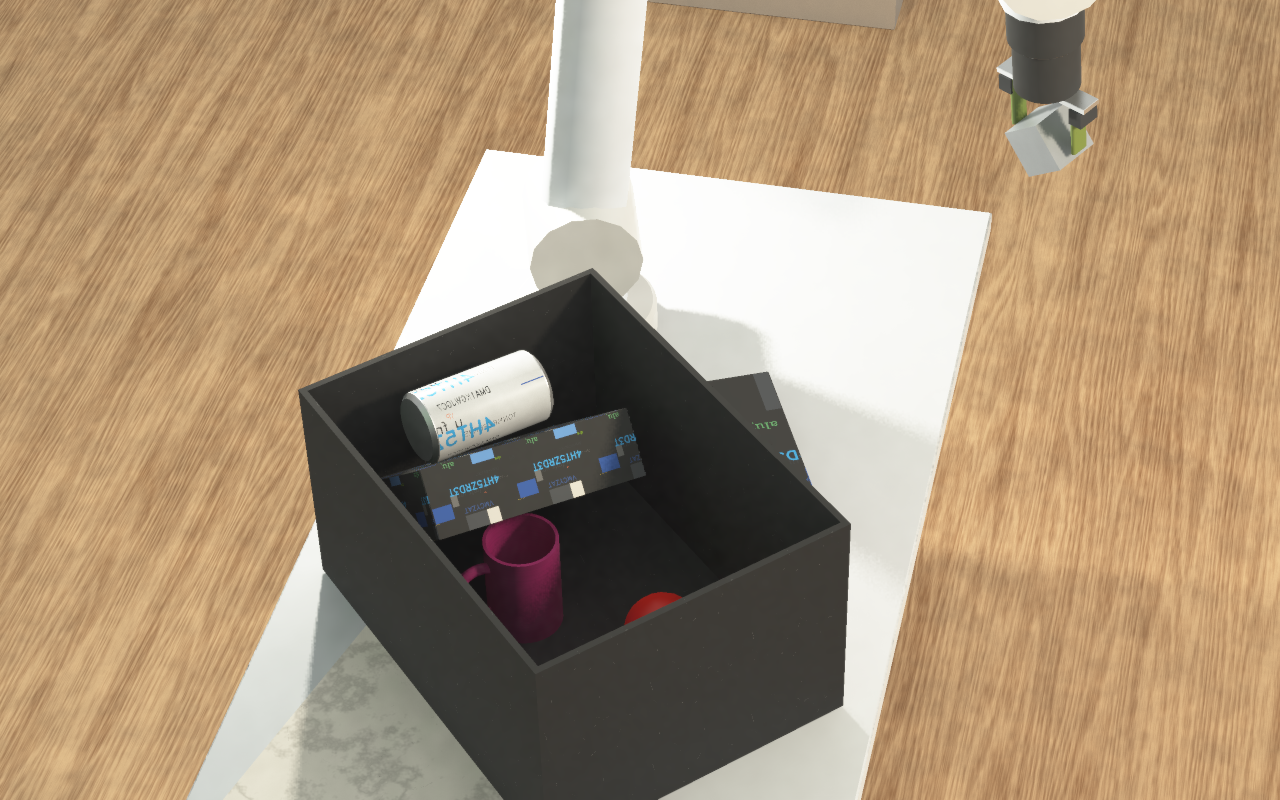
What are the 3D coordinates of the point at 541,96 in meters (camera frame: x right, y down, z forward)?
(-0.151, -0.465, 4.243)

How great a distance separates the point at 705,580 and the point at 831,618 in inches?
8.77

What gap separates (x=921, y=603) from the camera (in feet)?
11.226

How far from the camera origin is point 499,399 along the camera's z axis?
2413 mm

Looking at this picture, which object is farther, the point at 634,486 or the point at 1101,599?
the point at 1101,599

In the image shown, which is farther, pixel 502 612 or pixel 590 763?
pixel 502 612

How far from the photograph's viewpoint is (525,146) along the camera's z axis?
414.8 centimetres

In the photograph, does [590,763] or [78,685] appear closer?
[590,763]

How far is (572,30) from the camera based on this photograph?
2.521 m

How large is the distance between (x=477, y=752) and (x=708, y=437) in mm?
339

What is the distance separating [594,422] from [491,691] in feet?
0.955

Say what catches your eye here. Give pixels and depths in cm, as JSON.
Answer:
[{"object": "block", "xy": [1044, 140], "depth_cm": 265.6}, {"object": "can", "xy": [476, 406], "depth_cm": 240.4}]

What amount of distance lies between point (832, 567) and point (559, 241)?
0.523 metres

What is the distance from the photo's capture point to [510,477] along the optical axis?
2383 mm

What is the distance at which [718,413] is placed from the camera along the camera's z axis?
2382 mm

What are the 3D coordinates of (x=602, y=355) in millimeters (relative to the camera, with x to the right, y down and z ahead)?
(-35, -41, 2553)

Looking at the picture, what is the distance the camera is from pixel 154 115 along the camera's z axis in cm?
422.6

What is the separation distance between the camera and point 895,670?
10.954 feet
